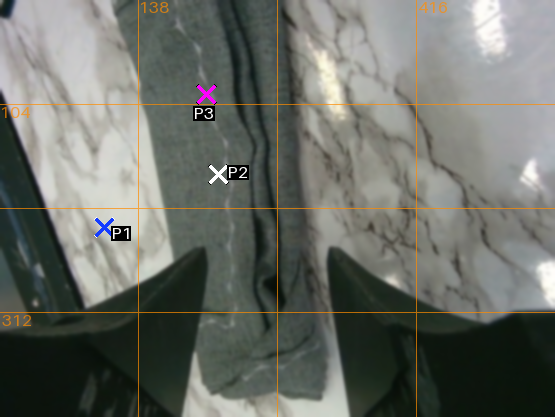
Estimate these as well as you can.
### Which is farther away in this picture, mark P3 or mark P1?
mark P1

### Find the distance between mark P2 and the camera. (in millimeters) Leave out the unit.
183

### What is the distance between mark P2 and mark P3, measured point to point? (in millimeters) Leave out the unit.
41

